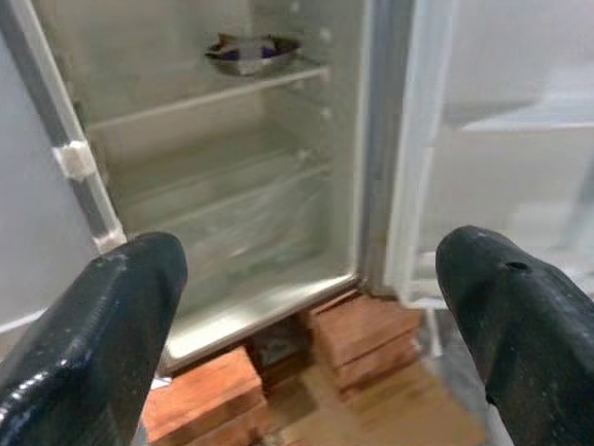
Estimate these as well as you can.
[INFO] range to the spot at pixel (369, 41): 23in.
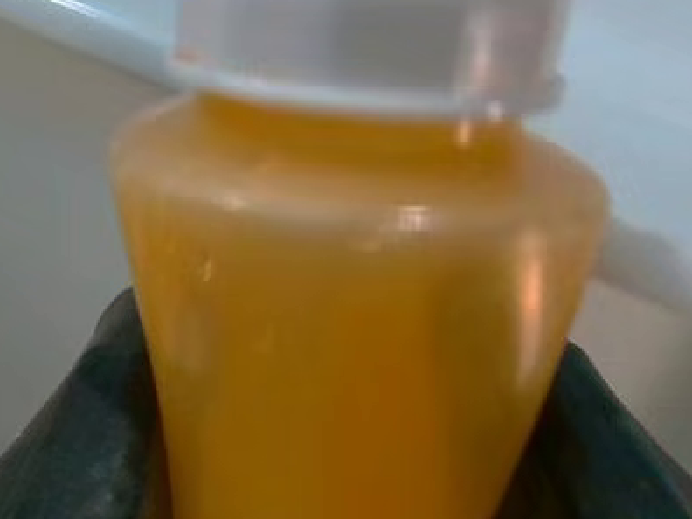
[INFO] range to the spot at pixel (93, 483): 2in.
